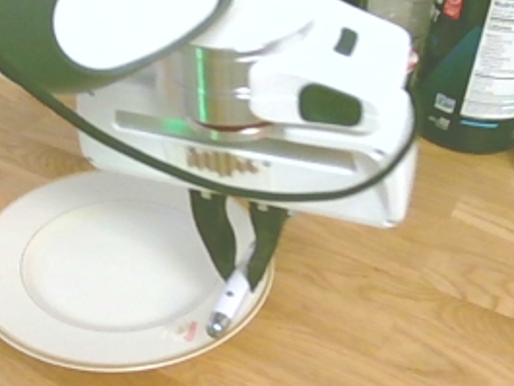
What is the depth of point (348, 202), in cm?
41.5
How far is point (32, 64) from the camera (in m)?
0.28
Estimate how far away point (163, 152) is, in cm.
44.6
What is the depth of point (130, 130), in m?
0.44
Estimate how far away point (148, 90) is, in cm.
41.6
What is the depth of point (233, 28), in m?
0.34
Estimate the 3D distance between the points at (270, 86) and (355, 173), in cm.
7.7
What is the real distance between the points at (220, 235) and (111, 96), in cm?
12.0
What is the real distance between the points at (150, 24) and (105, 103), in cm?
15.5
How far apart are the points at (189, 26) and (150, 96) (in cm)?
12.6
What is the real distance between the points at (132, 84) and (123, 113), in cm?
2.7
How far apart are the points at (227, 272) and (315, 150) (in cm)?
13.8
